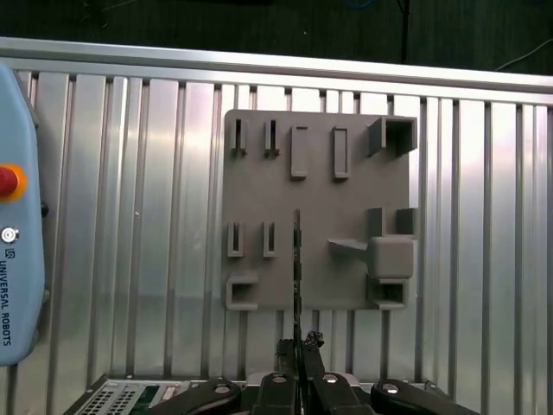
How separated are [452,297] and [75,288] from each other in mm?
416

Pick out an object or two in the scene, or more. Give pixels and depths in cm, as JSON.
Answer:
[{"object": "pale blue pendant", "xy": [22, 216], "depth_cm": 32.2}]

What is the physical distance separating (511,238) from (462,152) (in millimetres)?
115

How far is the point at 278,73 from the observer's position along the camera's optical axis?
1.275 feet

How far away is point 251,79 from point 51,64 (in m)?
0.218

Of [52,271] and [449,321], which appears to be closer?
[52,271]

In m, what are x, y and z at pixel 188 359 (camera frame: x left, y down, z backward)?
(0.093, 0.158, -0.366)

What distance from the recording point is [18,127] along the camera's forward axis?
1.071 feet

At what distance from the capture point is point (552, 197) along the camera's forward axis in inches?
15.85

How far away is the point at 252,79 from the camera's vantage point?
15.10 inches

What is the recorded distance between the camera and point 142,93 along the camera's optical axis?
0.378 m

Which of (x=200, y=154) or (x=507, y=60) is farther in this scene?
(x=507, y=60)

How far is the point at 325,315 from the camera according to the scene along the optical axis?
1.241 feet

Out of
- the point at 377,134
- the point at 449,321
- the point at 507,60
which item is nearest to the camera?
the point at 377,134

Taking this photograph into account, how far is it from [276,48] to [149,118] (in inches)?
38.52

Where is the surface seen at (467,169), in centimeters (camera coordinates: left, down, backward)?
(-22.3, -5.0, -39.6)

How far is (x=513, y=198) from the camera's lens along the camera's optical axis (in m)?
0.399

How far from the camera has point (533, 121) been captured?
1.332 ft
